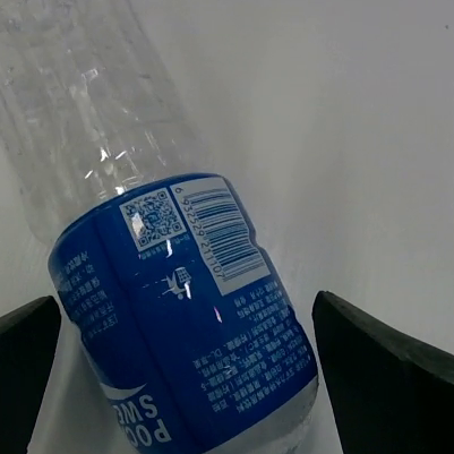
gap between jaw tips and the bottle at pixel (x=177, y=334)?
4.1 centimetres
